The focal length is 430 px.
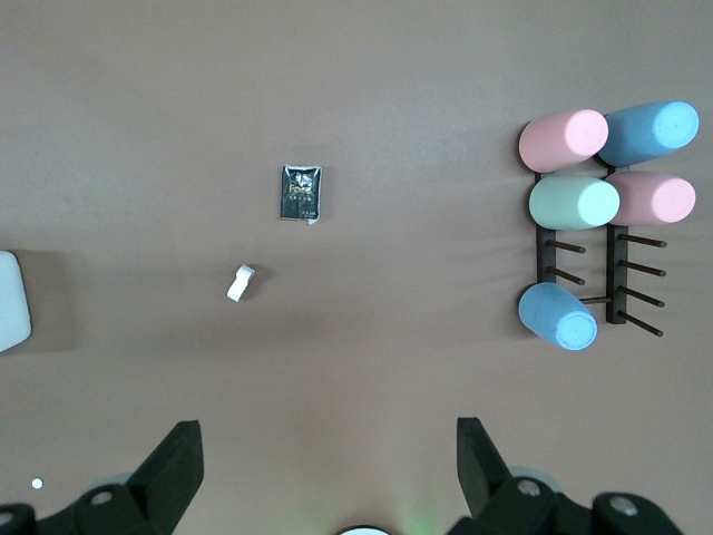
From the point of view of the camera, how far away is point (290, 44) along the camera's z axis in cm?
59.3

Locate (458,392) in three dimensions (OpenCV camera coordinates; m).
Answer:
(0.158, 0.197, 0.687)

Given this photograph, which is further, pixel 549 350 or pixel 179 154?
pixel 549 350

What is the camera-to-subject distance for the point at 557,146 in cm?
53.2

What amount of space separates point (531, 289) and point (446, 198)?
18.4 cm

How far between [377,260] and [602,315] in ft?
1.18

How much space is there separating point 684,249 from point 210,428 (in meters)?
0.79

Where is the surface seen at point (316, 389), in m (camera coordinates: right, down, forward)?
(-0.067, 0.191, 0.686)

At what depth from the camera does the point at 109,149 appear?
619 mm

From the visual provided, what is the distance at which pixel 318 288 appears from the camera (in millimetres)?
657

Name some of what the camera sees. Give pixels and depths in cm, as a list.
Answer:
- black packet (302, 194): 60.3 cm
- white paper scrap (241, 283): 62.2 cm

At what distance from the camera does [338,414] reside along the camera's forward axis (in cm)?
69.4

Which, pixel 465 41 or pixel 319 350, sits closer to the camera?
pixel 465 41

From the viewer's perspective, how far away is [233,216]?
2.091 ft

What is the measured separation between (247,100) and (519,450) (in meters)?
0.69

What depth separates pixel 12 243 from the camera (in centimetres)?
64.1

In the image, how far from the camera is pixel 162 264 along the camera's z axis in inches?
25.58

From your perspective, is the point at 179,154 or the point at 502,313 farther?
the point at 502,313
